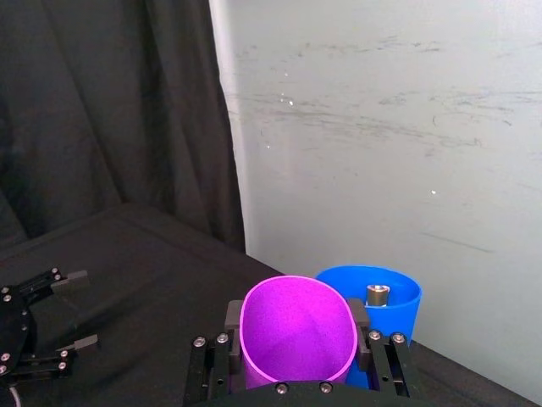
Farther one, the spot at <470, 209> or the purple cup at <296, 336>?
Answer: The spot at <470, 209>.
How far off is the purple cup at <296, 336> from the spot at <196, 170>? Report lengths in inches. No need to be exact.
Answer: 30 in.
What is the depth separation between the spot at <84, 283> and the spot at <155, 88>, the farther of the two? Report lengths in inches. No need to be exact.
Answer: 16 in.
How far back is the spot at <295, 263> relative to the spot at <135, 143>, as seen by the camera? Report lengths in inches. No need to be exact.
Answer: 8 in.
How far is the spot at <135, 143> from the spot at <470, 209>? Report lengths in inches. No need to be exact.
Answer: 28 in.
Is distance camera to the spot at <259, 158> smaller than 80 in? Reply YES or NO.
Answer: YES.
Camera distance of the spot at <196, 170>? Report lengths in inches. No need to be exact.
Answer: 35 in.
